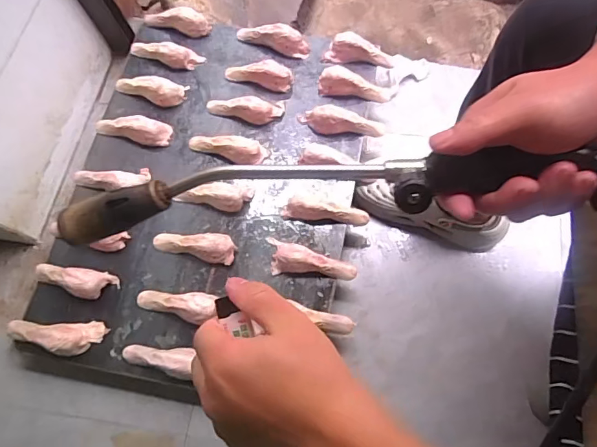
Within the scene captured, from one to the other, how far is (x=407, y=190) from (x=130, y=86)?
77.9 cm

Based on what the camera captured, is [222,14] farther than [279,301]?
Yes

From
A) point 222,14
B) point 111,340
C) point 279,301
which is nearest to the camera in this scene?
point 279,301

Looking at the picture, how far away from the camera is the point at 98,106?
3.227 ft

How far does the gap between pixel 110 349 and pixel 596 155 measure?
0.713m

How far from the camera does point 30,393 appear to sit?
784 mm

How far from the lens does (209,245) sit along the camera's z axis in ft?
2.444

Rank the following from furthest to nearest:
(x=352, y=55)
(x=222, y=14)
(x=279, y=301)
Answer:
(x=222, y=14) > (x=352, y=55) > (x=279, y=301)

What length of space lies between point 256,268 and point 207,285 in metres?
0.084

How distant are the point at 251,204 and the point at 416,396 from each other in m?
0.420

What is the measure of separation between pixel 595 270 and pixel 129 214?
40.3 centimetres

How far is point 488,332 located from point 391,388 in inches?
7.60

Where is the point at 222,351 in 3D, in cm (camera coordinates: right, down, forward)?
(-4.4, 7.5, 27.2)

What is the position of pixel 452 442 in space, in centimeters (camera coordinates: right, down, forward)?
(24.3, 34.6, 71.1)

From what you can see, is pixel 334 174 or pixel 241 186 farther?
pixel 241 186

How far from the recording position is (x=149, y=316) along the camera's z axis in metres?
0.758

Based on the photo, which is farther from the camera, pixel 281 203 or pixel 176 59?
pixel 176 59

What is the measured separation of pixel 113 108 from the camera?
0.917 metres

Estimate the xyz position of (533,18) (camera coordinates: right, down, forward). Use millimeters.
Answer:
(231, -202, 440)

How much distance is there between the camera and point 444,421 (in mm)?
723

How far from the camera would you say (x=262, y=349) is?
27.0 centimetres

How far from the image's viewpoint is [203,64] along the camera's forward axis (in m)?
0.917

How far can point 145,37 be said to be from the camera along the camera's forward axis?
3.150 ft
